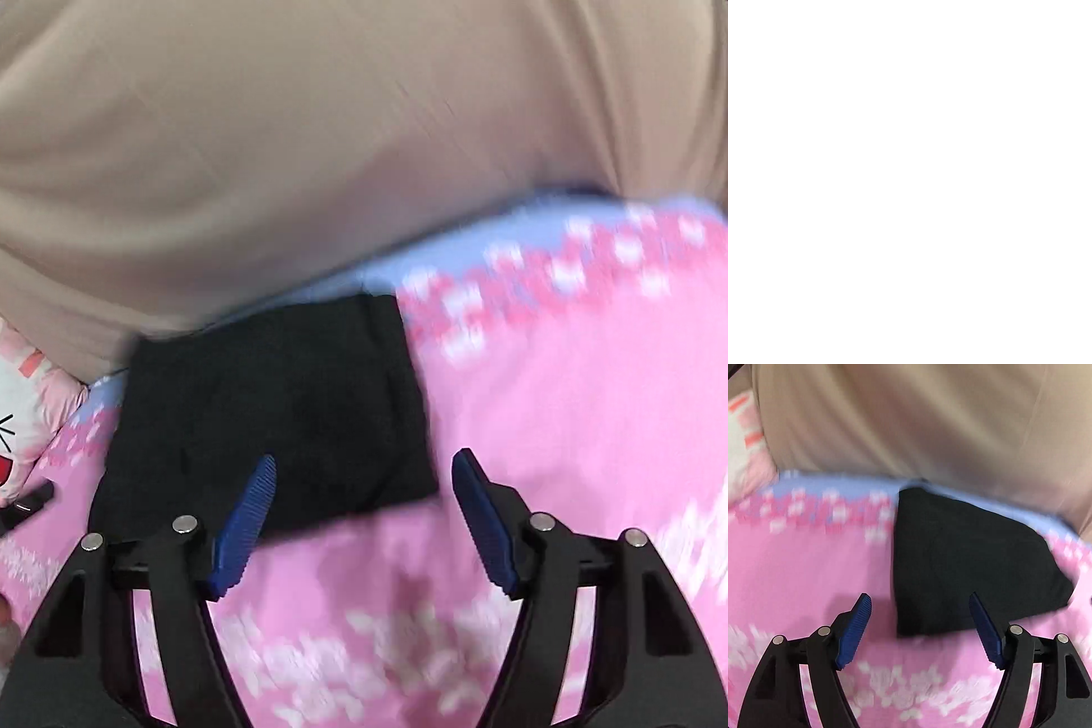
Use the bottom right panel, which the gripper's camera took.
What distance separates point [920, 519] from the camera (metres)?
The camera is 0.248 metres from point [920, 519].
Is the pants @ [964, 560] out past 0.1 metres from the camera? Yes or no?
Yes
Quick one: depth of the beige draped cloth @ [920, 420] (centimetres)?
25.1 centimetres.
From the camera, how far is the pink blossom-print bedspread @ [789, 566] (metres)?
About 0.203 metres from the camera.
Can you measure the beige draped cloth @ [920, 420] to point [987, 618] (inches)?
Around 12.4 inches, point to point.
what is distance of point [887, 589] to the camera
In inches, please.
Around 8.3 inches.
